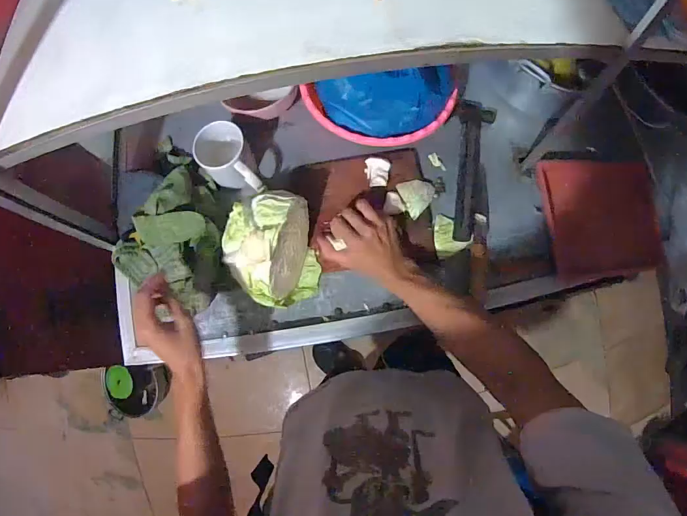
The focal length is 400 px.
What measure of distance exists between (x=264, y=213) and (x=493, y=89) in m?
0.483

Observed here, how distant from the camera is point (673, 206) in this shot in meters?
0.558

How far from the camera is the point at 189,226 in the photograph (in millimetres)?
556

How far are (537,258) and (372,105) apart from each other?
363 mm

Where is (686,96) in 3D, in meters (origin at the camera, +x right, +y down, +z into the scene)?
(0.684, -0.300, 0.529)

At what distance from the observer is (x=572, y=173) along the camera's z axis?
61.0 centimetres

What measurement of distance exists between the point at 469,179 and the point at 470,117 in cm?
13.9

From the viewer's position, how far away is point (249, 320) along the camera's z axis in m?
0.622

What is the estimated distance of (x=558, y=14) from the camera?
32.1cm

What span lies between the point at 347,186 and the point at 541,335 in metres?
1.276

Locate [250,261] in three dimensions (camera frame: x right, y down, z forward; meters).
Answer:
(-0.123, 0.006, 0.528)

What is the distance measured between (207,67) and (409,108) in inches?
13.30

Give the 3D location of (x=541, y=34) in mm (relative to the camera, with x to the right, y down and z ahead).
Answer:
(197, -215, 316)

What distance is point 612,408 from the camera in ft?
4.485

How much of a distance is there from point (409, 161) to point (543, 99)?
0.311 metres

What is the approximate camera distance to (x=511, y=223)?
616mm

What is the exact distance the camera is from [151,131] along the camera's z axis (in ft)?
2.185

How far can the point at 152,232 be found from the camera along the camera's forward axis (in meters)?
0.549
